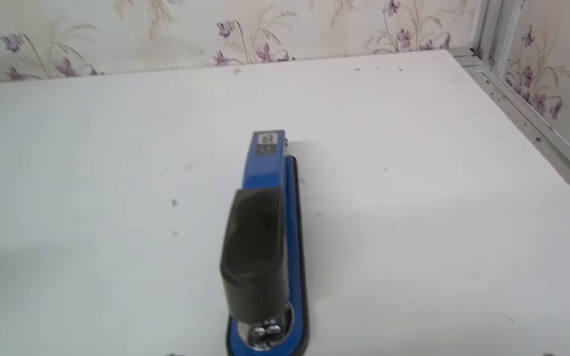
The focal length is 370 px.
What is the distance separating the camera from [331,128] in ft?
1.095

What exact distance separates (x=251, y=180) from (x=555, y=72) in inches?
15.18

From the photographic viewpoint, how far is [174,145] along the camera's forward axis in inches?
13.31

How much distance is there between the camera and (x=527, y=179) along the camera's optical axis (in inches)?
10.04

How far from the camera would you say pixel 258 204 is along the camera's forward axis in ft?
0.627

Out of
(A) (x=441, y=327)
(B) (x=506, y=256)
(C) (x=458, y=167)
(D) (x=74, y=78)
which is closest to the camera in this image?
(A) (x=441, y=327)

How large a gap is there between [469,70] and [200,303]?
41.3 cm

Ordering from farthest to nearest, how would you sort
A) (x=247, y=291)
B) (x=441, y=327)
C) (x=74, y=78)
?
(x=74, y=78), (x=441, y=327), (x=247, y=291)

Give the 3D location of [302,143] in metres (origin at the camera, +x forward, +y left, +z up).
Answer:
(0.321, -0.018, 0.029)

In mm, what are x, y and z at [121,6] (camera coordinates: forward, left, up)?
(461, 181, 184)

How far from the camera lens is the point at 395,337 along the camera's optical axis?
0.614ft

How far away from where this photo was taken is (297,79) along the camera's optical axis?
16.15 inches

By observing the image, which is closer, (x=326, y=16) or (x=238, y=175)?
(x=238, y=175)

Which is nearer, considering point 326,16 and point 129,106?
point 129,106

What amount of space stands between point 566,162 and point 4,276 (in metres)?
0.463

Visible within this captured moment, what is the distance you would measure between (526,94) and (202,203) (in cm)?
42.1

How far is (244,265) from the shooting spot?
0.162 m

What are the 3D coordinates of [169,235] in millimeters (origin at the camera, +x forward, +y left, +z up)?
(262, 72, -35)

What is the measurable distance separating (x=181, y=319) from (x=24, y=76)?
1.378 ft

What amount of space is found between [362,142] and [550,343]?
0.193m

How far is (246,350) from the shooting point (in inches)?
7.35

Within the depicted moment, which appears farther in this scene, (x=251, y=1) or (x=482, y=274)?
(x=251, y=1)

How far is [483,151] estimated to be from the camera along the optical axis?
285 millimetres
